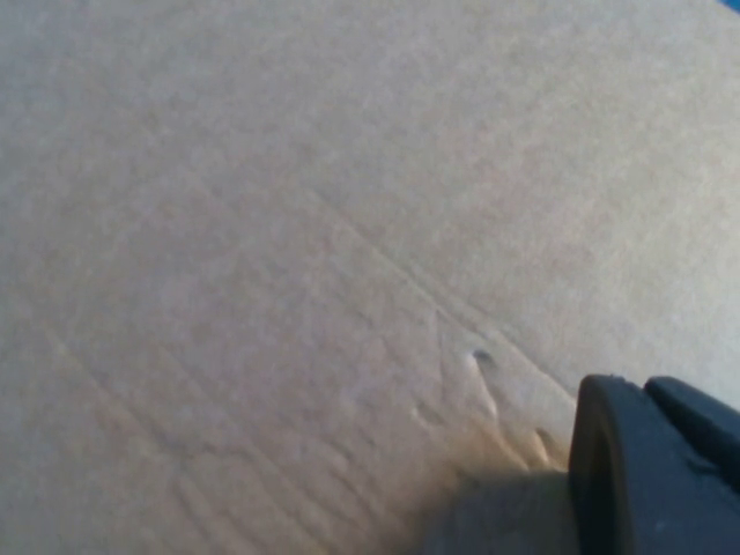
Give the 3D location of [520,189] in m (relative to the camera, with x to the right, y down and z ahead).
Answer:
(0.039, -0.024, 0.173)

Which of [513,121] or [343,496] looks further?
[513,121]

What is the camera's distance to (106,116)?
0.510 ft

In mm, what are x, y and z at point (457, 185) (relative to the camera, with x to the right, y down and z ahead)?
(23, -25, 169)

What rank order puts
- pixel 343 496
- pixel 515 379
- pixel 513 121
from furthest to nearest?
1. pixel 513 121
2. pixel 515 379
3. pixel 343 496

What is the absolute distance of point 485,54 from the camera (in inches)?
7.75

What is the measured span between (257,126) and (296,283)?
43 millimetres

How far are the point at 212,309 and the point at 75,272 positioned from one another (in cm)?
2.6

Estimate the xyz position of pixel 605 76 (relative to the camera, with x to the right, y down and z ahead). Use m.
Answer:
(0.070, -0.061, 0.203)

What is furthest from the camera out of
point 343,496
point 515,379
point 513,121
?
point 513,121

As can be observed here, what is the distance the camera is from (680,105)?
204 mm

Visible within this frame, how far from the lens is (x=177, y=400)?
125mm

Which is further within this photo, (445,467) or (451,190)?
(451,190)

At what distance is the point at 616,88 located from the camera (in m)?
0.202

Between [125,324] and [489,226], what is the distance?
0.084 metres

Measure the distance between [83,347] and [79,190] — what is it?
36 mm

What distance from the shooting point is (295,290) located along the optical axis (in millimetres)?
143

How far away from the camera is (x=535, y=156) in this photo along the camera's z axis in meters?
0.180

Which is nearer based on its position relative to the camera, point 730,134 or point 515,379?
point 515,379

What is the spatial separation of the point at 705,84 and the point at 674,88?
12 mm

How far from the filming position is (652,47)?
0.216m

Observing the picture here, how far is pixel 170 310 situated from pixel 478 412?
0.207ft

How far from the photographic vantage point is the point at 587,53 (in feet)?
0.681
